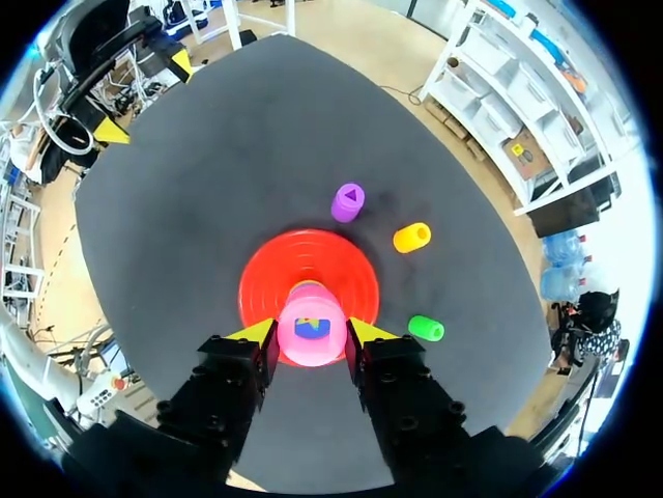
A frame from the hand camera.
Question: What's the distance from my viewpoint to the point at 204,73?
A. 183 mm
B. 327 mm
Answer: B. 327 mm

Question: I want the one farther from the camera, the point at 136,280 or the point at 460,136.
A. the point at 136,280
B. the point at 460,136
Answer: B. the point at 460,136

Question: Estimate depth: the point at 345,204.
A. 133 mm
B. 237 mm
Answer: B. 237 mm

Question: If I'm looking through this camera, how far away is the point at 240,211?
A. 194 mm
B. 280 mm
C. 585 mm
D. 405 mm
Answer: B. 280 mm

Question: Any idea how far the point at 460,136 is from the point at 136,280?
A. 1712 mm
B. 934 mm
Answer: A. 1712 mm

Question: How far is the point at 345,204 away from the point at 204,73?
A. 258 mm
B. 778 mm
C. 448 mm
Answer: C. 448 mm

